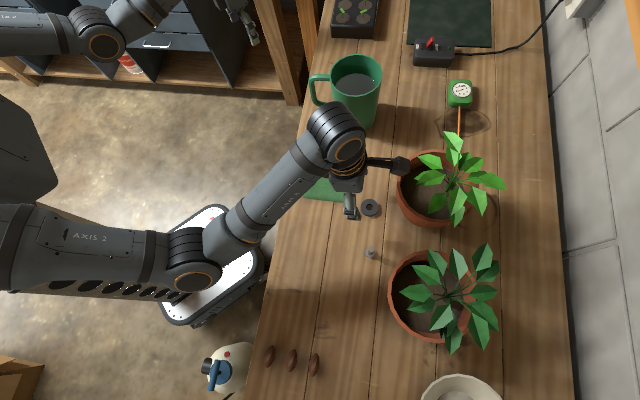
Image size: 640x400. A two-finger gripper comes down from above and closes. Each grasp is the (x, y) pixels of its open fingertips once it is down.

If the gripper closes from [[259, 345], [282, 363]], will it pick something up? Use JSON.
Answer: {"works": true}

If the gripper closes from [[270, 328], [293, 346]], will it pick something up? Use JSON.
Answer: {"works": false, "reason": "misses"}

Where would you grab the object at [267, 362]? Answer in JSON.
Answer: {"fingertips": [[260, 358], [281, 352]]}

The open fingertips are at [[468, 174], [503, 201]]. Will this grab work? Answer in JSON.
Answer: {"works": true}

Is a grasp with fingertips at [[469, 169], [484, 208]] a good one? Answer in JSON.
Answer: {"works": false, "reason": "blocked"}

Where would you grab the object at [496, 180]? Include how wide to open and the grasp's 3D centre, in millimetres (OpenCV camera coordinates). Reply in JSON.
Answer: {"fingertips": [[467, 183], [504, 191]], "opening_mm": 60, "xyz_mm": [284, -22, 543]}

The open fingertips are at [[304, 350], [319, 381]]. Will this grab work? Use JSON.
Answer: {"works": true}

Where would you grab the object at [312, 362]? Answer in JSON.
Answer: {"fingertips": [[304, 365], [325, 361]]}

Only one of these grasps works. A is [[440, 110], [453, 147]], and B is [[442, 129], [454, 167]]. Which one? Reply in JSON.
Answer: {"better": "B", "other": "finger_hits_object"}

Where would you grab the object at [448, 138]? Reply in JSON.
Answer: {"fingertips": [[434, 147], [463, 148]]}

